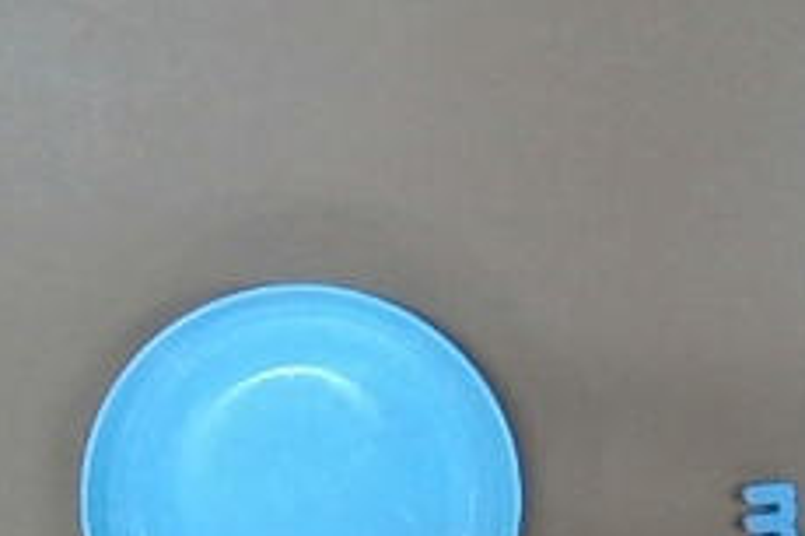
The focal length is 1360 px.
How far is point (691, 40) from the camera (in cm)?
62.3
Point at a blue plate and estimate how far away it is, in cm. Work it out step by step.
Location: (299, 457)
Edge pixels: (82, 499), (519, 499)
Span in pixels = 519 - 82 = 437 px
True span ≈ 19.9 cm
Distance = focal length * true span / span in pixels = 1360 * 19.9 / 437 = 61.9 cm
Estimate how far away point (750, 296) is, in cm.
63.9
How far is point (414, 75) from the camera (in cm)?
62.0
